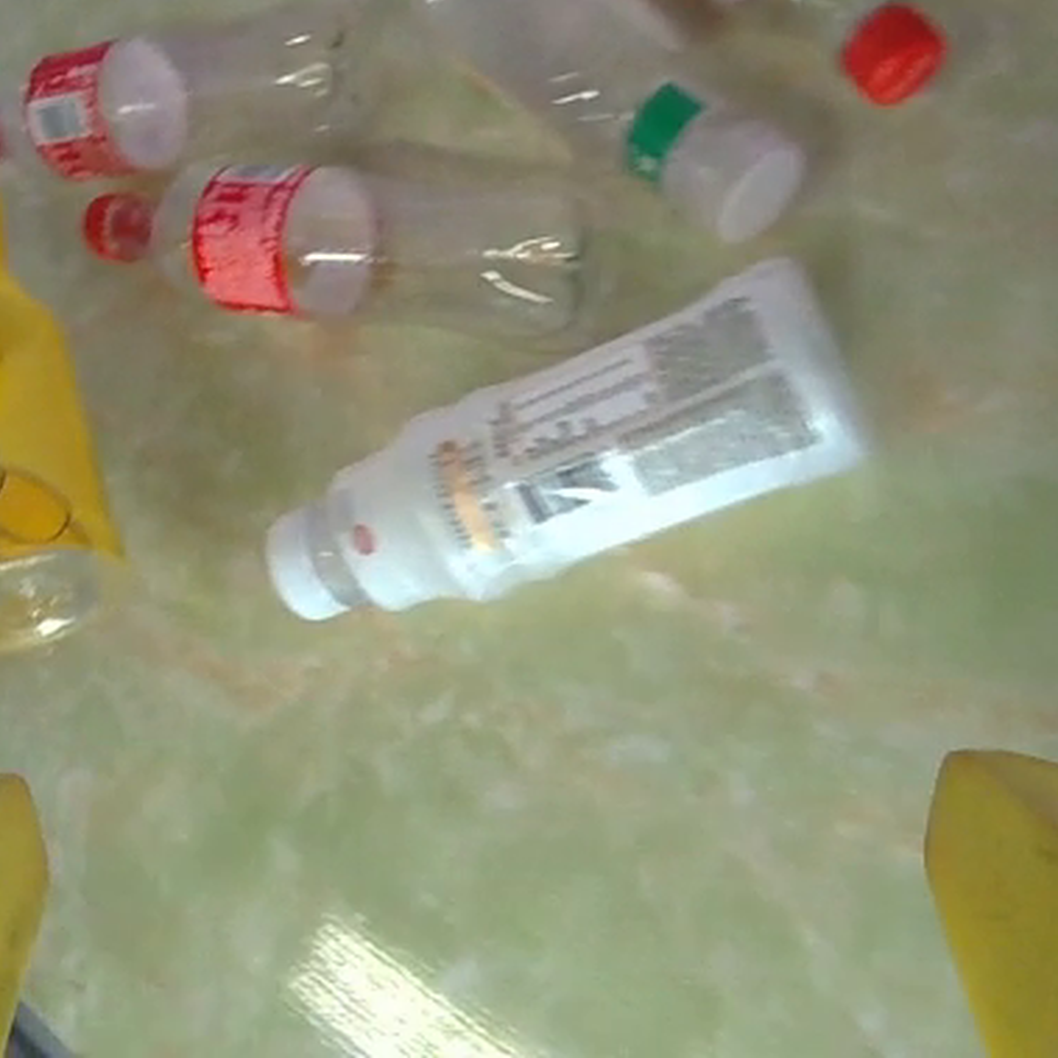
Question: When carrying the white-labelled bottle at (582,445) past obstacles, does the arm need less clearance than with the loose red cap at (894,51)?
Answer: No

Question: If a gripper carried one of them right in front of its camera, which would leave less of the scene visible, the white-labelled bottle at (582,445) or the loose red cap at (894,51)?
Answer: The white-labelled bottle

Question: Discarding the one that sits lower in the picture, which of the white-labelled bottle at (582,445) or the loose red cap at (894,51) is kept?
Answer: The loose red cap

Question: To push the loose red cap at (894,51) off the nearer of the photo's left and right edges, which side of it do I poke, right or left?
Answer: Left

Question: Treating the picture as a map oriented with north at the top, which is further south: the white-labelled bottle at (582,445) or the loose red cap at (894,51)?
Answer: The white-labelled bottle

